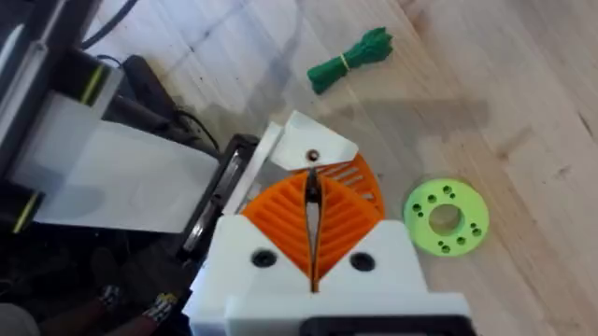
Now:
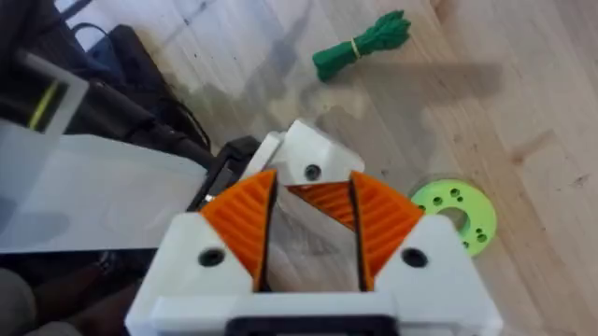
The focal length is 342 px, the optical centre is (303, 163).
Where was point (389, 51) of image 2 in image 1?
[375, 64]
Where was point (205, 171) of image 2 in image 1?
[216, 162]
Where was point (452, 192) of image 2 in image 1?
[445, 190]
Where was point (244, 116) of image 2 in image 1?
[247, 130]
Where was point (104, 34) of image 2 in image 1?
[118, 64]
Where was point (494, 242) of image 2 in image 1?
[489, 235]
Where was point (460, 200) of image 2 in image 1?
[452, 196]
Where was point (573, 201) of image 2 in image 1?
[558, 191]
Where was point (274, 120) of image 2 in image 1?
hidden
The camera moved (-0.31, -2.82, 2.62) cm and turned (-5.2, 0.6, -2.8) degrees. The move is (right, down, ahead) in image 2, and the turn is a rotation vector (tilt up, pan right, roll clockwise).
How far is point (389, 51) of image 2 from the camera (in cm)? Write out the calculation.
In image 1: (375, 64)
Lens distortion: small
Corrected for the turn = (375, 64) rotated by (5.2, -0.6, 2.8) degrees = (379, 33)
Parallax in y = 33 - 51 = -18 px
Pixels from centre = 33 - 163 = -130 px
Depth = (focal length × move down - pixels from centre × move ahead) / parallax = (342 × (-2.82) - (-130) × 2.62) / (-18) = (-964.44 - (-340.6)) / (-18) = -623.84 / (-18) = 34.7 cm
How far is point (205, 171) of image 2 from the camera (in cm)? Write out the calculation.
In image 1: (216, 162)
Lens distortion: small
Corrected for the turn = (216, 162) rotated by (5.2, -0.6, 2.8) degrees = (213, 126)
Parallax in y = 126 - 171 = -45 px
Pixels from centre = 126 - 163 = -37 px
Depth = (focal length × move down - pixels from centre × move ahead) / parallax = (342 × (-2.82) - (-37) × 2.62) / (-45) = (-964.44 - (-96.94)) / (-45) = -867.5 / (-45) = 19.3 cm
